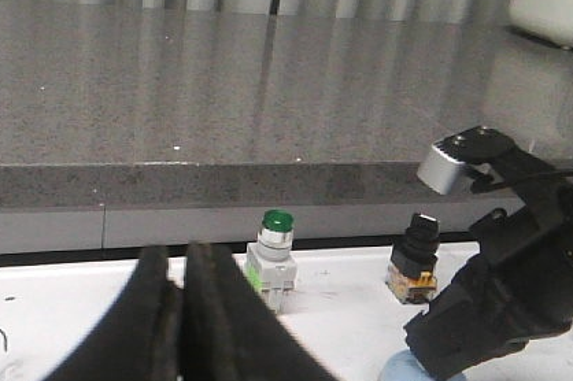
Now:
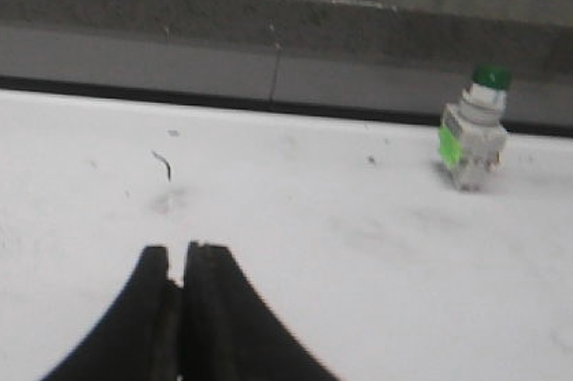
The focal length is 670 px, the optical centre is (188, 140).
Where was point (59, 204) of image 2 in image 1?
out of view
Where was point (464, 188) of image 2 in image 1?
hidden
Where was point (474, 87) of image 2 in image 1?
[265, 231]
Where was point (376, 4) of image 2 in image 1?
[182, 162]
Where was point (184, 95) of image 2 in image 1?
[21, 257]
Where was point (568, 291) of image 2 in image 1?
out of view
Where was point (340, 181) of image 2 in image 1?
hidden
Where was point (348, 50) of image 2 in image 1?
[164, 200]
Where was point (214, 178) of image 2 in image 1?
[50, 343]
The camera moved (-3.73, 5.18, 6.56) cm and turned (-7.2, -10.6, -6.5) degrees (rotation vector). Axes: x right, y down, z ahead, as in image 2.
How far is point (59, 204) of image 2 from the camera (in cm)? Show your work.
Match in image 1: out of view, so can't triangulate
Estimated depth ≈ 40.9 cm
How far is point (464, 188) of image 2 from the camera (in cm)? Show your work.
Match in image 1: hidden, so can't triangulate
Estimated depth ≈ 47.6 cm
